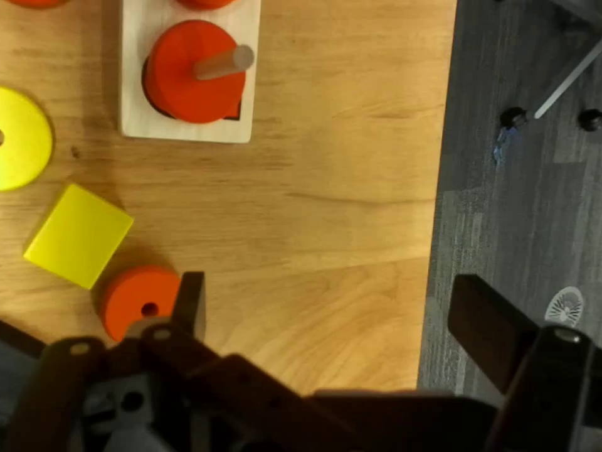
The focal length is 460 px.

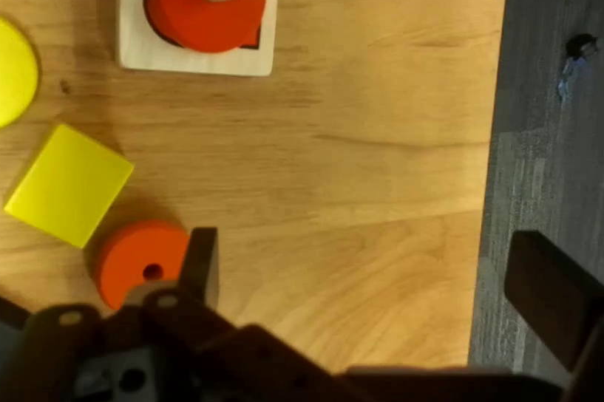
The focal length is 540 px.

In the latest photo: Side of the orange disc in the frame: left.
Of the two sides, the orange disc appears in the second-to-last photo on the left.
